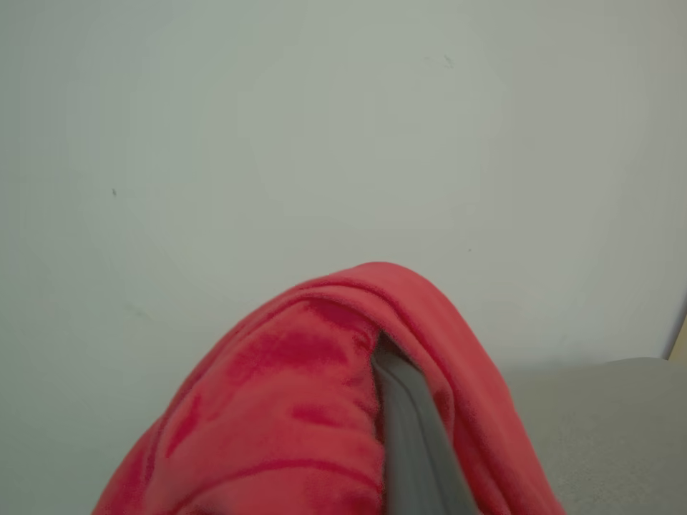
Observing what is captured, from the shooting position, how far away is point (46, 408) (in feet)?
1.59

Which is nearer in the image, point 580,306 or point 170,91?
point 170,91

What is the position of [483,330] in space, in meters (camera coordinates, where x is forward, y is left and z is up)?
(0.665, -0.277, -0.145)

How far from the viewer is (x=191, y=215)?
0.48m

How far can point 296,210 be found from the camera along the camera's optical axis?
0.52 meters

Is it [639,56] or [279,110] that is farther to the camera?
[639,56]

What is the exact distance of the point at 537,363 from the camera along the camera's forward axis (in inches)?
29.08

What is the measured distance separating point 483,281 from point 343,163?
0.34 metres

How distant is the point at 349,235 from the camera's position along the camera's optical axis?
54.9 centimetres

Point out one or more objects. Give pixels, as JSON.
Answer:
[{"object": "cloth", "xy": [303, 415]}]

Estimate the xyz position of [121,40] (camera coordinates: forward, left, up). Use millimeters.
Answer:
(416, 248, 242)

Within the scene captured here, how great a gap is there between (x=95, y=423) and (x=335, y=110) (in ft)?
1.86

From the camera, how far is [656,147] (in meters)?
0.66

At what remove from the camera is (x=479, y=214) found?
1.964 feet

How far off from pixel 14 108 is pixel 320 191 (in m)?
0.35

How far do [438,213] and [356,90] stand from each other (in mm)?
224

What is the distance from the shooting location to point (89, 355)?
48.6 centimetres

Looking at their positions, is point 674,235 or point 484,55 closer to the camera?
point 484,55
